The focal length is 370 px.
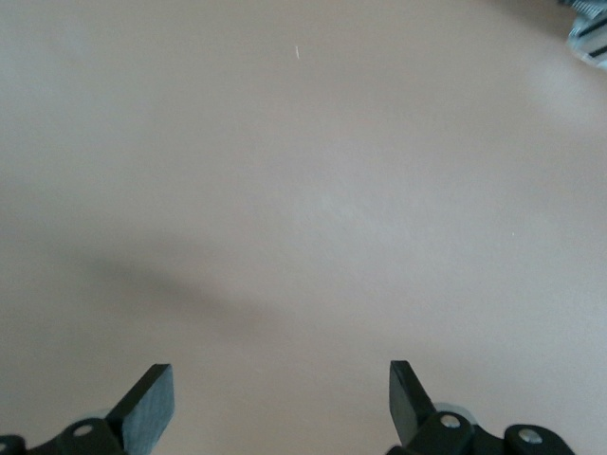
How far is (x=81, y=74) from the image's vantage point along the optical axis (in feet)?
1.123

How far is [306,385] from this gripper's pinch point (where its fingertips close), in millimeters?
254

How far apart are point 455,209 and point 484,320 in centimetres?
13.6

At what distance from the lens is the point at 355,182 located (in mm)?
393

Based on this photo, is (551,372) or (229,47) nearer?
(229,47)

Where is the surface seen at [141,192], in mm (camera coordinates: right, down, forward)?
(-161, -38, 357)

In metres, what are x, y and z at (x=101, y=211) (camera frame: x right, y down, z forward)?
(-0.198, -0.019, 0.352)

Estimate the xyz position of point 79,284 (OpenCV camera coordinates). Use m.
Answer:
(-0.219, 0.051, 0.352)

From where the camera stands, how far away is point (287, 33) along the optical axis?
1.221ft

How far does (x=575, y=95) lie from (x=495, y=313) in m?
0.275

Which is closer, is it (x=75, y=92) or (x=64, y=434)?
(x=64, y=434)

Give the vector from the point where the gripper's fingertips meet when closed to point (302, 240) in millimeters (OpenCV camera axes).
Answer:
(6, -53, 222)

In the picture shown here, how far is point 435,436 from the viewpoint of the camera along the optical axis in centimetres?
9.8

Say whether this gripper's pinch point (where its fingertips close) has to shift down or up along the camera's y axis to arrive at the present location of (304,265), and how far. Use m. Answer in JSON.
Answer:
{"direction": "up", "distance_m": 0.026}

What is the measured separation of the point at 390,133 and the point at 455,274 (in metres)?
0.176

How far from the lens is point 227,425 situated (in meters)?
0.383

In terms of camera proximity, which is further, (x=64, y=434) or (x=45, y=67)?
(x=45, y=67)

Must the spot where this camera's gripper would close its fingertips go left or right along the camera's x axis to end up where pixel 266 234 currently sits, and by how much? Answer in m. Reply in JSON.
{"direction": "left", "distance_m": 0.030}

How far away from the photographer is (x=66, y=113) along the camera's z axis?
34.2 cm

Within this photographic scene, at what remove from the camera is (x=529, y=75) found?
0.420m

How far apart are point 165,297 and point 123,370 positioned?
0.083 m

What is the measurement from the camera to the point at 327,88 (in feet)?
1.253

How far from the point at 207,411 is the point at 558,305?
42.5 centimetres

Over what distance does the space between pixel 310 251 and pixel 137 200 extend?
0.180 meters

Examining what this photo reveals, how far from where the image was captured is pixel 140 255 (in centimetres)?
36.0

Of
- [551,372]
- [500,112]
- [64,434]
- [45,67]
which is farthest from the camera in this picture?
[551,372]

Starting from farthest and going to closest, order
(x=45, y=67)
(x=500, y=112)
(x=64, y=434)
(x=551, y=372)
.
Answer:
1. (x=551, y=372)
2. (x=500, y=112)
3. (x=45, y=67)
4. (x=64, y=434)
